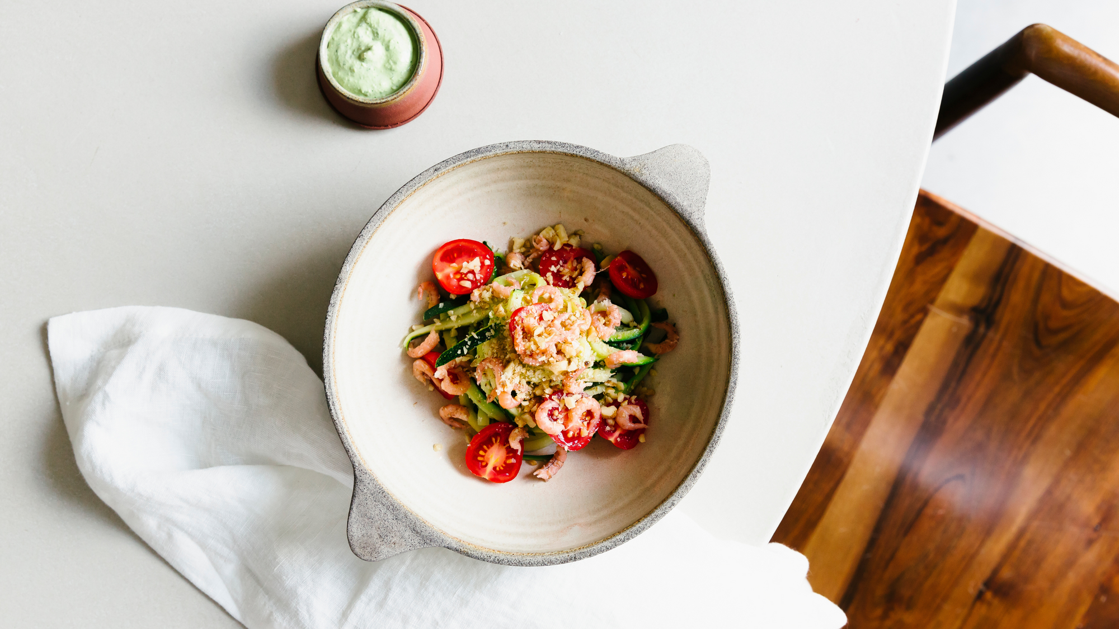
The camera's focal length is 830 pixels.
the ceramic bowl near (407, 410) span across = 20.6 centimetres
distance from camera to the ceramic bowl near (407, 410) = 43.1 centimetres
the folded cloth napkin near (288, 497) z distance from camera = 46.4 centimetres
